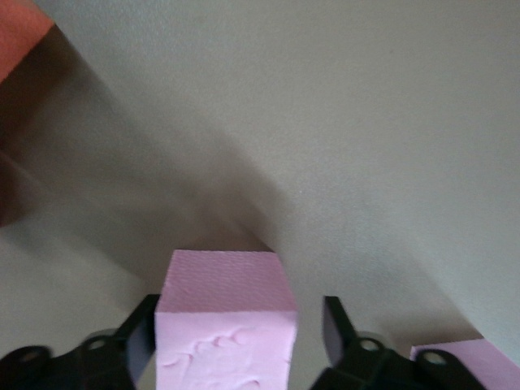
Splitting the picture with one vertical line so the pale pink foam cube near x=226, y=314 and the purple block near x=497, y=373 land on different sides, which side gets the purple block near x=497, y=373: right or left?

right

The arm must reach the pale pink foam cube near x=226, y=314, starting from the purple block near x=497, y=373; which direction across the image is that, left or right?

left

